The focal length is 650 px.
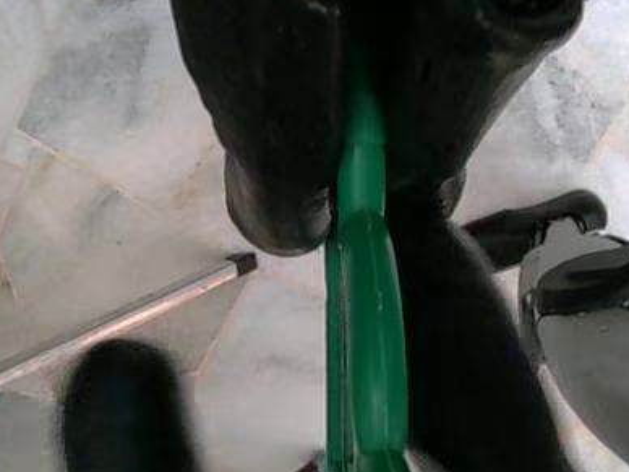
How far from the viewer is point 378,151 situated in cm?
6.9

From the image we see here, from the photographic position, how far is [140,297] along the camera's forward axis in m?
0.81

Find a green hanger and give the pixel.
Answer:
(367, 372)

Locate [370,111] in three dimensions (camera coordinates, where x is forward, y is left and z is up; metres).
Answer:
(0.067, -0.006, 0.013)

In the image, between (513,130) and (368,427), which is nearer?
(368,427)

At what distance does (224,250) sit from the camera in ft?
2.59

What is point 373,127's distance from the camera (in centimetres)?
6.8

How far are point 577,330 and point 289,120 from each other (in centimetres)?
36.5

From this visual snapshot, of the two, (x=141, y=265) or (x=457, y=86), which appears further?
(x=141, y=265)

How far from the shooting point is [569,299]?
40.6 centimetres

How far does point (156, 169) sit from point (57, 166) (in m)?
0.12

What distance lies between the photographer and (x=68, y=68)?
2.439 feet

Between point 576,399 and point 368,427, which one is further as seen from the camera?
point 576,399

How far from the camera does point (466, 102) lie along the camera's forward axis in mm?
65

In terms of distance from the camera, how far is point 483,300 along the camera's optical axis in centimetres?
8.4

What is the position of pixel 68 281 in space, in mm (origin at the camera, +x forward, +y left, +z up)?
(806, 310, -57)

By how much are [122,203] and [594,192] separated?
0.55 meters

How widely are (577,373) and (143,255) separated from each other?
56.4 centimetres
